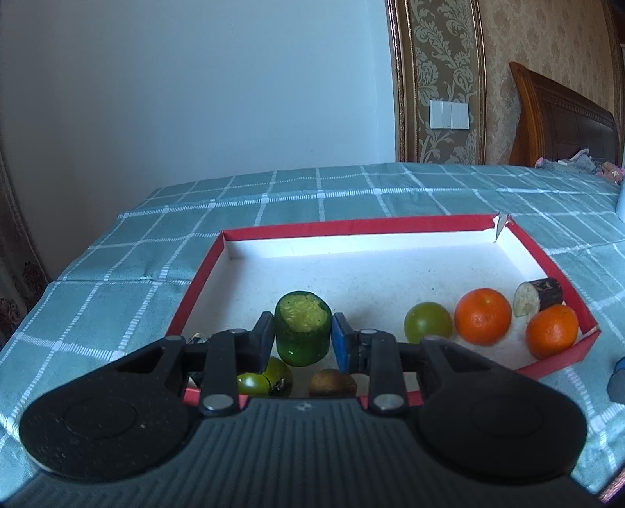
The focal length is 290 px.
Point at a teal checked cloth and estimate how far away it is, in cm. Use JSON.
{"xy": [117, 281], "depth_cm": 29.0}
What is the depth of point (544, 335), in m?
0.139
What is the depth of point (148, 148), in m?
0.688
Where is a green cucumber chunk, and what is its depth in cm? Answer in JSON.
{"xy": [303, 327], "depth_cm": 13.5}
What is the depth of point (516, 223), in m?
0.257
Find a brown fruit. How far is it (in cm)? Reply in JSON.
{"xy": [332, 385], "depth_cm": 14.3}
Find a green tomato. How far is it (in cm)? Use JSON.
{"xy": [428, 322], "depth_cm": 17.0}
